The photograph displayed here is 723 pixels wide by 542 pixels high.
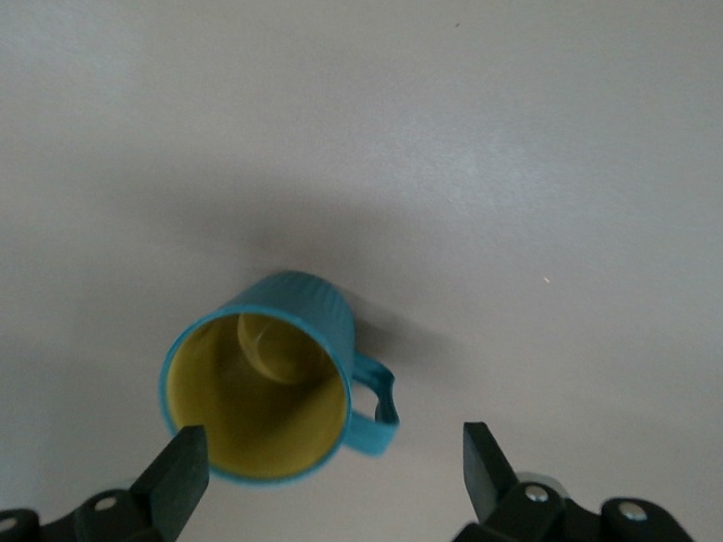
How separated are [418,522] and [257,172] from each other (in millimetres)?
256

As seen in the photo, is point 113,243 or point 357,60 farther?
point 113,243

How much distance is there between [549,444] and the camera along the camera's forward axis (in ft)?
0.932

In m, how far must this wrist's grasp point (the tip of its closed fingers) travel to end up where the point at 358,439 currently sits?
0.074

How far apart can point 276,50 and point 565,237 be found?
201 mm

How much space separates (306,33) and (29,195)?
0.198m

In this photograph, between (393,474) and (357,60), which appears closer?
(357,60)

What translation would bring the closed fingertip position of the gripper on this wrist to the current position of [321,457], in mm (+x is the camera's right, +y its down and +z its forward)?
(-9, 26, 37)

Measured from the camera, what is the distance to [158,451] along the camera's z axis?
29.9 cm

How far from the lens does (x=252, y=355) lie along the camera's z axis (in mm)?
278

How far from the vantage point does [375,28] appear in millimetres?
244

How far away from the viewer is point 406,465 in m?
0.292

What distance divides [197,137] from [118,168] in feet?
0.177

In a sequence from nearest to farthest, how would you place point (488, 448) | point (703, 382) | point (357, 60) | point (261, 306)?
point (488, 448), point (261, 306), point (357, 60), point (703, 382)

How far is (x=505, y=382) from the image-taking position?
27.8 centimetres

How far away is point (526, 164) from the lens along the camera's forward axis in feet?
0.831

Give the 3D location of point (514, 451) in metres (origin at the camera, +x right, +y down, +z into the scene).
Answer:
(0.099, 0.118, 0.286)

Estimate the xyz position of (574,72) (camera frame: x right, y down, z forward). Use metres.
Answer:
(0.118, -0.112, 0.243)

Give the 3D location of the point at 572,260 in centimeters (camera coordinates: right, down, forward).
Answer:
(12.5, -0.8, 26.2)

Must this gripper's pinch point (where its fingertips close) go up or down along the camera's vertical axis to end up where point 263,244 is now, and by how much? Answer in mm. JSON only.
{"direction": "up", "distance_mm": 77}

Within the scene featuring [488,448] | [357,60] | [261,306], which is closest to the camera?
[488,448]

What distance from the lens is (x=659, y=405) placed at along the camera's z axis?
0.276 metres

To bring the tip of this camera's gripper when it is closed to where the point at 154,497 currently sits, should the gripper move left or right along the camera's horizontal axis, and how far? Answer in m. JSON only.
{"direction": "left", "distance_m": 0.044}

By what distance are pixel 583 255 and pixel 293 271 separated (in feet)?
0.576

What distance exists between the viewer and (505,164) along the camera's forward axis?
25.4 cm

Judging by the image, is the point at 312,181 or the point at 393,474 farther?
the point at 393,474

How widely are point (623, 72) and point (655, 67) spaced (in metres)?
0.018
